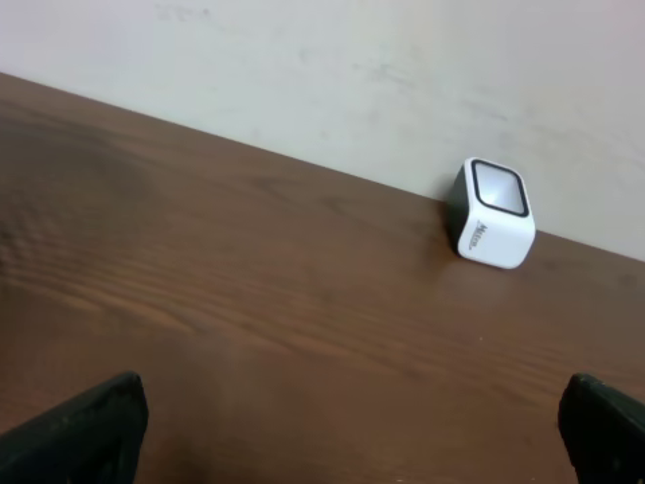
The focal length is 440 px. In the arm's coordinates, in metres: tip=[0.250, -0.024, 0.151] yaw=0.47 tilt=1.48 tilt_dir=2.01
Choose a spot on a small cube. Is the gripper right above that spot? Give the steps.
Small cube: at (495, 214)
Where the gripper would land: below the image
Gap right in the image ≈ 0.202 m
Gap up in the image ≈ 0.371 m
Image right, in the arm's axes = (cos(yaw), sin(yaw)) = (cos(0.47), sin(0.47)) = (0.892, 0.453)
Image up, in the arm's axes = (-sin(yaw), cos(yaw)) = (-0.453, 0.892)
Move = gap right × image right + gap up × image up = 0.202 × (0.892, 0.453) + 0.371 × (-0.453, 0.892) = (0.012, 0.422) m
New position = tip + move = (0.250, -0.024) + (0.012, 0.422) = (0.262, 0.398) m
Length of the move = √(0.012² + 0.422²) = 0.422 m
Lined up (within 0.02 m)? 0.422 ≥ 0.02, so no
